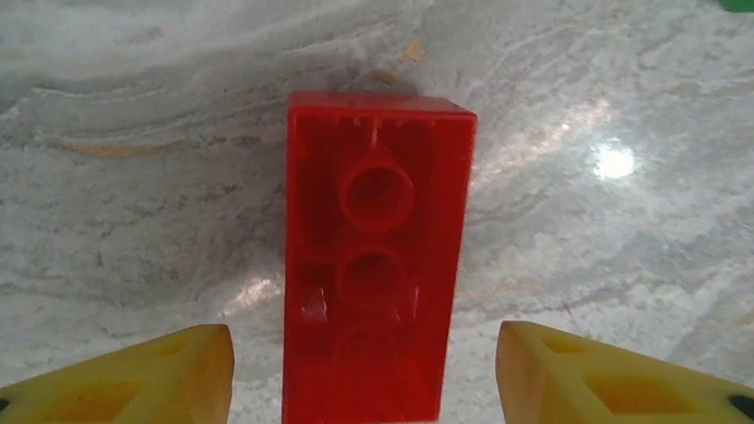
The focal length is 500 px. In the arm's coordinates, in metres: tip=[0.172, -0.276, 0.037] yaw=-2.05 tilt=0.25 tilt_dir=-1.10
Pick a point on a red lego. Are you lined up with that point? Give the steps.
Red lego: at (374, 253)
Going straight down, the gripper lands at: (361, 343)
Error right in the picture ≈ 0.002 m
Error up in the picture ≈ 0.019 m
Picture right, in the arm's axes = (cos(yaw), sin(yaw)) = (cos(-2.05), sin(-2.05)) = (-0.461, -0.887)
Picture up, in the arm's axes = (-sin(yaw), cos(yaw)) = (0.887, -0.461)
Move = error right × picture right + error up × picture up = 0.002 × (-0.461, -0.887) + 0.019 × (0.887, -0.461) = (0.016, -0.011) m
Goal = tip + move = (0.172, -0.276) + (0.016, -0.011) = (0.188, -0.287) m
Distance to move = √(0.016² + (-0.011)²) = 0.019 m
Lined up (within 0.02 m)? 0.019 < 0.02, so yes
